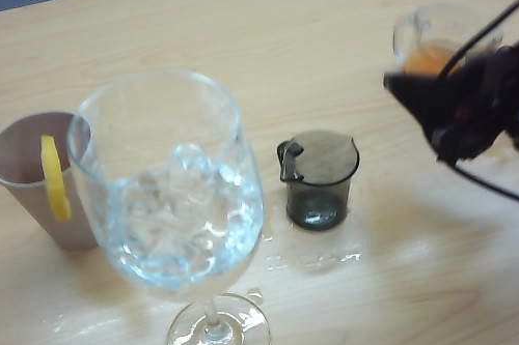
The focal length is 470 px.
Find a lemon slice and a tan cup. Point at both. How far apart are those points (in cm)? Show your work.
Lemon slice: at (60, 206), depth ≈ 29.3 cm
Tan cup: at (14, 166), depth ≈ 35.1 cm
Difference in the image plane ≈ 6.7 cm
Depth difference = 35.1 - 29.3 = 5.8 cm
Distance = sqrt(difference in the image plane^2 + depth difference^2) = sqrt(6.7^2 + 5.8^2) = 8.9 cm
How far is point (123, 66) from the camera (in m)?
0.54
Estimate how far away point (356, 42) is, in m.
0.54
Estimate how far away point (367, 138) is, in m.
0.45
